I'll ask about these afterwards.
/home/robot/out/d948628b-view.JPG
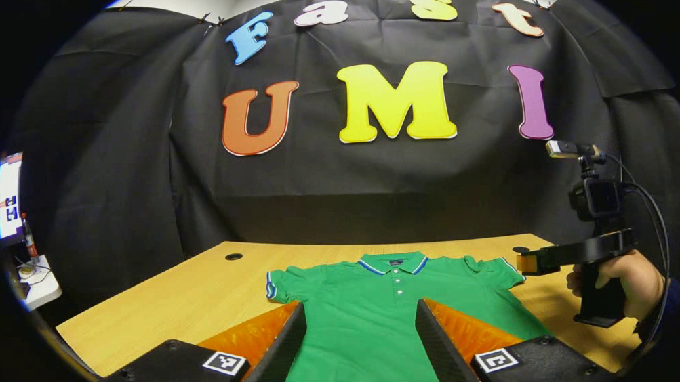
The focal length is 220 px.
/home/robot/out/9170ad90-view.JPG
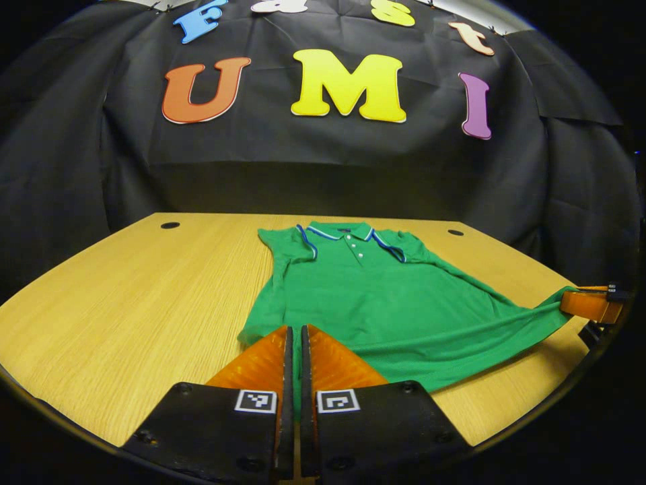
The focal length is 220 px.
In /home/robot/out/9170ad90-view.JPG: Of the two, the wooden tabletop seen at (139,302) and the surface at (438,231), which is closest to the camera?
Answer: wooden tabletop seen at (139,302)
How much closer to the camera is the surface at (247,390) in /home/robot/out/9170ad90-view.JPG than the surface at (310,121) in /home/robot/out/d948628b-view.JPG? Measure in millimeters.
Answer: 532
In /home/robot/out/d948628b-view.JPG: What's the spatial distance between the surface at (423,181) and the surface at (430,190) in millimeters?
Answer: 35
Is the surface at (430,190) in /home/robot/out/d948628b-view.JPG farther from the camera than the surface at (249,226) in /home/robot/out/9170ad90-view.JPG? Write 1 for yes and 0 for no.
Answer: 1
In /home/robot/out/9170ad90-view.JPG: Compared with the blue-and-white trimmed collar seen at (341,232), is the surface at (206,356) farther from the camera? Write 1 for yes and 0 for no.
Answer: 0
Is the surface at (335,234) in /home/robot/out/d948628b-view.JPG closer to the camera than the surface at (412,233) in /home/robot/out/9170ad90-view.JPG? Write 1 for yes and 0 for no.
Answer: 0
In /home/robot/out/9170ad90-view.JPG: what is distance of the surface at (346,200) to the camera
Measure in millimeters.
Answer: 598
